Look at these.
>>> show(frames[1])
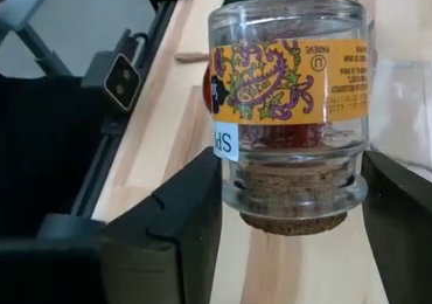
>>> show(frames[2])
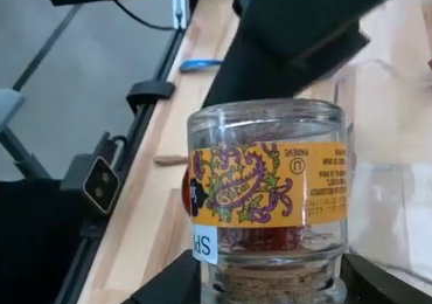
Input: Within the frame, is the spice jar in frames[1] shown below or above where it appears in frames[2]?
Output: above
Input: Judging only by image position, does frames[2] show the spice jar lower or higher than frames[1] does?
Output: lower
